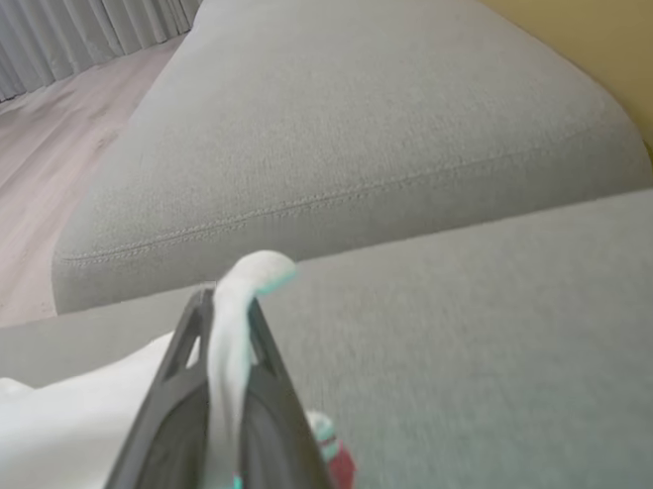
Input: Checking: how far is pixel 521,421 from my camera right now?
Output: 7.1 in
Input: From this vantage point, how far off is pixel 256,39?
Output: 30.5 in
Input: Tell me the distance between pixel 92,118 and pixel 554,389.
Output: 94.8 in
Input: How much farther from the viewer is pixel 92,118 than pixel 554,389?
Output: 78.4 in
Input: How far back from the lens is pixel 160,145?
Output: 21.4 in
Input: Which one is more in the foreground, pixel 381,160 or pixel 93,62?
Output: pixel 381,160
